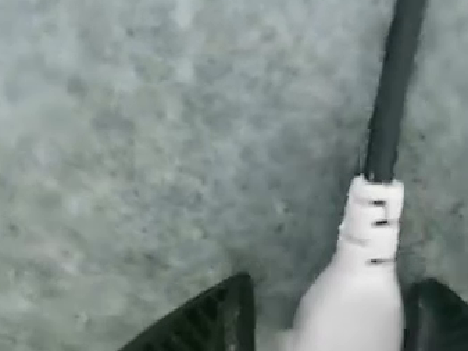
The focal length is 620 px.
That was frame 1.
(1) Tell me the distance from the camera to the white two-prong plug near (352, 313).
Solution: The depth is 0.108 metres.
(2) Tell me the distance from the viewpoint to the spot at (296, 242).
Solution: Roughly 0.118 metres from the viewpoint.
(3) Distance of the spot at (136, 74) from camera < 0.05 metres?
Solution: Nope
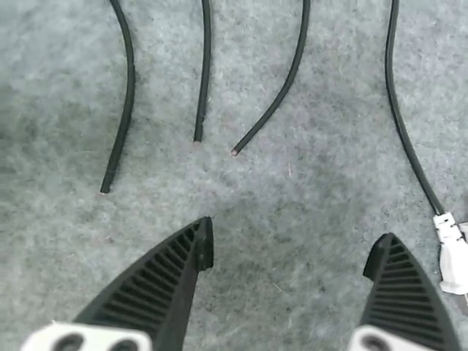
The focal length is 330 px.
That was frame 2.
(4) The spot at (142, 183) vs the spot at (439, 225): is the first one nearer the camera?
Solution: Yep
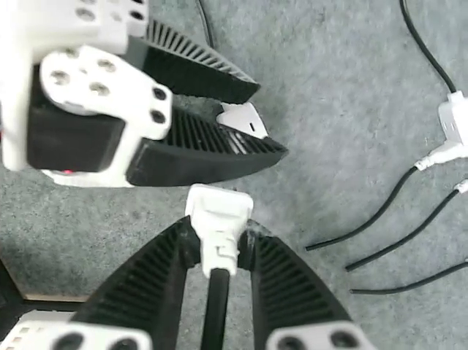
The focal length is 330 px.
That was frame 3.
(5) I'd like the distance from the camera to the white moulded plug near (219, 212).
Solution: Roughly 0.120 metres from the viewpoint.
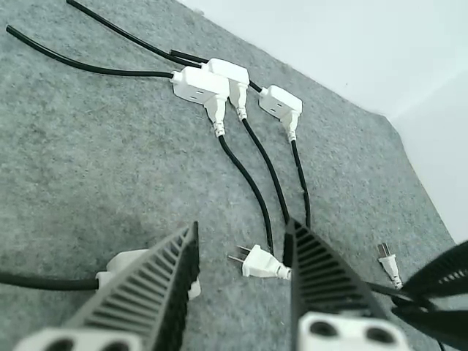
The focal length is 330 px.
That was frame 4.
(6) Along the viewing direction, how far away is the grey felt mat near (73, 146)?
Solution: Looks like 0.221 metres.
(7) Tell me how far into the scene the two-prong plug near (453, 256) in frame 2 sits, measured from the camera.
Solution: It's roughly 0.167 metres from the lens.
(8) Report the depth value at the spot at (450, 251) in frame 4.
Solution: It's 0.204 metres away.
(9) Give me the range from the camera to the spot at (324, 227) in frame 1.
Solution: That's 0.117 metres.
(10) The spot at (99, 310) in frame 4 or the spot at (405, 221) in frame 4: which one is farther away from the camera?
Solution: The spot at (405, 221) in frame 4 is further away.
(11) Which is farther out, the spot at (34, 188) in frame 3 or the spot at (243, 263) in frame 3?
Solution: The spot at (34, 188) in frame 3 is deeper.
